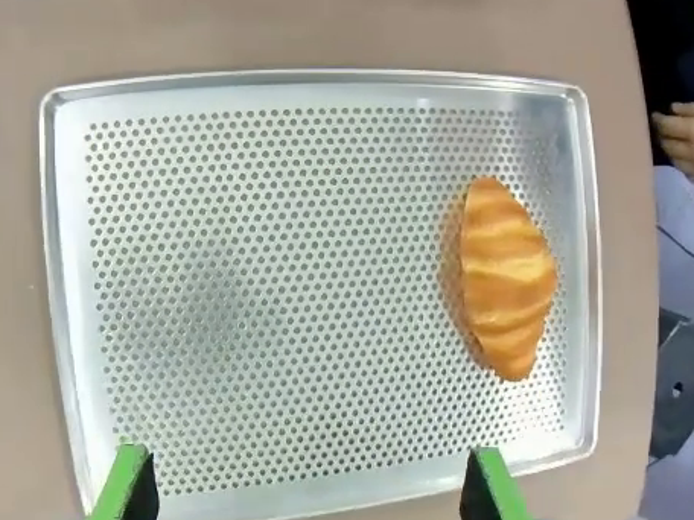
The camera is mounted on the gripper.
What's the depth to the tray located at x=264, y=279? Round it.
14 inches
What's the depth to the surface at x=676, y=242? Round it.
62 inches
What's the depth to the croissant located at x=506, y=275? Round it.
14 inches
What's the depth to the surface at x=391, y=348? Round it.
15 inches
